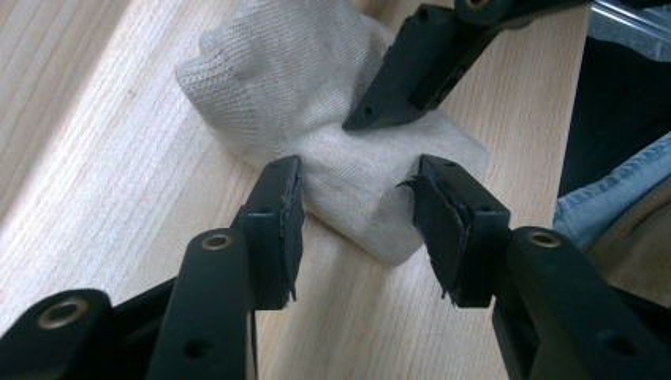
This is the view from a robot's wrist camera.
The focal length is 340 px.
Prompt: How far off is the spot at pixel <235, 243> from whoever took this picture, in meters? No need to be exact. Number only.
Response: 0.07

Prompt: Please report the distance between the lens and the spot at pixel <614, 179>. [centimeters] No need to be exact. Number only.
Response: 21

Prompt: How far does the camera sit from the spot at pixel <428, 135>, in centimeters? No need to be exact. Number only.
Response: 10

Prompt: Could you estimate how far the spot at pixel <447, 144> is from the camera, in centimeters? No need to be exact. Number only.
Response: 10

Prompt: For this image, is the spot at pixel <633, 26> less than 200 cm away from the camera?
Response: Yes.

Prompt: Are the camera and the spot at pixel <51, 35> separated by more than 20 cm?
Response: No.

